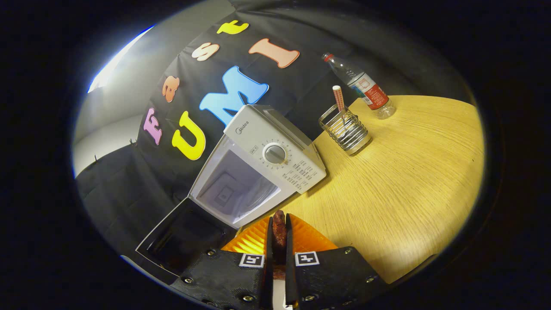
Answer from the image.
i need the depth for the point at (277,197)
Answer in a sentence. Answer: From the lens, the point at (277,197) is about 0.310 m away.
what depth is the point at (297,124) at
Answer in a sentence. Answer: The distance between the camera and the point at (297,124) comes out to 0.633 m.
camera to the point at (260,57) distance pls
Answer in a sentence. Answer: Relative to the camera, the point at (260,57) sits at a depth of 0.534 m.
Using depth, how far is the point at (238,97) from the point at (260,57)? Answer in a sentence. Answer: The distance from the point at (238,97) to the point at (260,57) is 0.289 m.
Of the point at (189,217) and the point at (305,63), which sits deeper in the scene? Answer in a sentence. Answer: For the point at (189,217) versus the point at (305,63), the deeper object is the point at (305,63).
